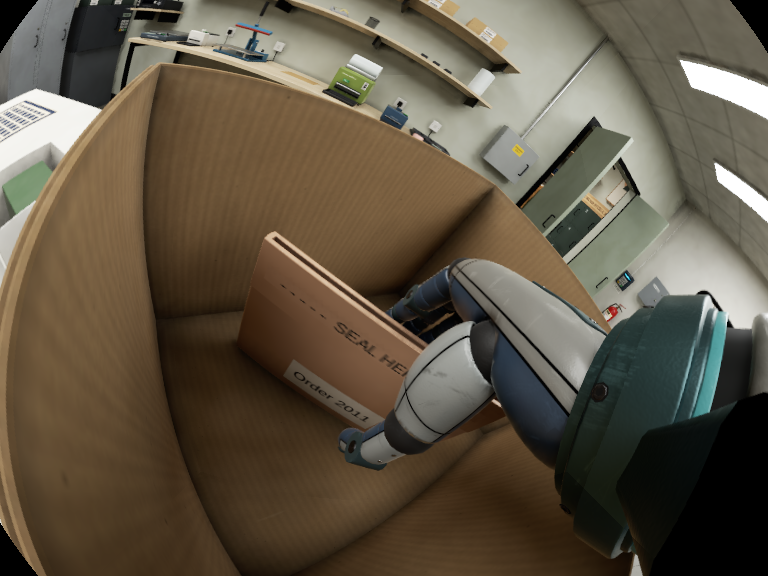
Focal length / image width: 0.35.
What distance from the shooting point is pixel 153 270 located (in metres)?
0.17

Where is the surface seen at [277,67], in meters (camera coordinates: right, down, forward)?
(-0.759, -1.572, 1.378)

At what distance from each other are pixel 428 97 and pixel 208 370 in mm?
2271

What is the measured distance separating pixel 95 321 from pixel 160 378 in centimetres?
17.6

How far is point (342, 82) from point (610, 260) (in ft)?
9.92

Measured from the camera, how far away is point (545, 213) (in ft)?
6.41

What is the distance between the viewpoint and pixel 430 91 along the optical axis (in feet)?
5.65

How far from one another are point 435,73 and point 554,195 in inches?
55.46

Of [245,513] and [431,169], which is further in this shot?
[431,169]

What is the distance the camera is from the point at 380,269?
14.25 inches

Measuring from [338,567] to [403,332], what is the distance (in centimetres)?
20.3

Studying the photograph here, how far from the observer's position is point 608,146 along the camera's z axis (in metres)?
1.44

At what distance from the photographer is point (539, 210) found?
2049 millimetres

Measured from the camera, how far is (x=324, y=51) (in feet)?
4.92

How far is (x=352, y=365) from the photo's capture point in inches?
7.85

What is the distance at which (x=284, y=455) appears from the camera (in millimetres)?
207

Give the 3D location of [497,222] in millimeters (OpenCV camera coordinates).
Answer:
(148, -85, 325)

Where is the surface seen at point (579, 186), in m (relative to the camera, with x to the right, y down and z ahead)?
(1.549, -0.804, 1.655)

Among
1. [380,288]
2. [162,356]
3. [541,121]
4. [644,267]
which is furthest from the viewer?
[644,267]

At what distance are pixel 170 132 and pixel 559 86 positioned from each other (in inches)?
105.70

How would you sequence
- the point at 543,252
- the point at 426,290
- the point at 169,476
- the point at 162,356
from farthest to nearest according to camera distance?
1. the point at 543,252
2. the point at 162,356
3. the point at 426,290
4. the point at 169,476

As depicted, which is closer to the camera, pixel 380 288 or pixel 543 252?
pixel 543 252

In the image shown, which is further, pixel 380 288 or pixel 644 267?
pixel 644 267
